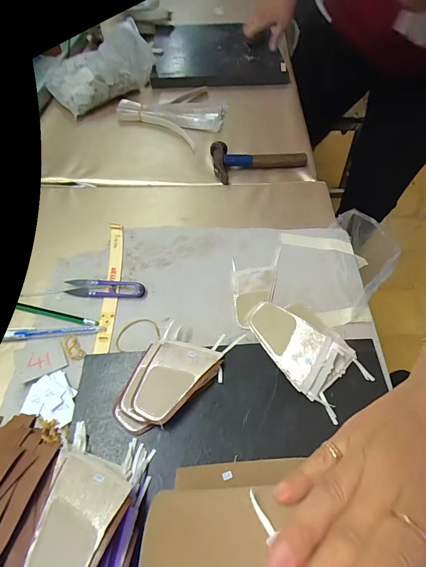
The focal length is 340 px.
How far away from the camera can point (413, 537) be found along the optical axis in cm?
14.3

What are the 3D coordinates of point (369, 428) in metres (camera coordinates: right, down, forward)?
(0.092, 0.086, 0.198)

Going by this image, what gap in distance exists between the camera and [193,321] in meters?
0.40

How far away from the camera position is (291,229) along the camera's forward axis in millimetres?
476

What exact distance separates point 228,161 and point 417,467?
0.50 meters

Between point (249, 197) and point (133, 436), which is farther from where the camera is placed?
point (249, 197)

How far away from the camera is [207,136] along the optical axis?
0.63 meters

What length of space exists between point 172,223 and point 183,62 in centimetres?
51.0

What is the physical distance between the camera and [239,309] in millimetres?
408

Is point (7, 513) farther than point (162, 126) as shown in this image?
No

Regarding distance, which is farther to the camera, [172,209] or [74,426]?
[172,209]

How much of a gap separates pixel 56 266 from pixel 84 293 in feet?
0.22

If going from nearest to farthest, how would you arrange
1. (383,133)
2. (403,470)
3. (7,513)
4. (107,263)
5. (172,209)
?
(403,470) < (7,513) < (107,263) < (172,209) < (383,133)

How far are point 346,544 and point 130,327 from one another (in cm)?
29.9

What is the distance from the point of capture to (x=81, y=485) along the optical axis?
0.26 metres

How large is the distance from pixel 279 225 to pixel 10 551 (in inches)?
17.66

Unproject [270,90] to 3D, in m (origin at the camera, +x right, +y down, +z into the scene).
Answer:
(0.122, -0.411, 0.716)

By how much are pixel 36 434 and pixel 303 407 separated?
257mm

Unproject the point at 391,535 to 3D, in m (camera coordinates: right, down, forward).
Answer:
(0.076, 0.108, 0.144)

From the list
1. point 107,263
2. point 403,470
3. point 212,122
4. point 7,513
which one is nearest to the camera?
point 403,470

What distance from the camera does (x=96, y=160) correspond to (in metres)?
0.59

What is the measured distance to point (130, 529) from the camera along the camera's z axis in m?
0.26

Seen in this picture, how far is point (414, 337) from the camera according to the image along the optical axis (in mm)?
1182
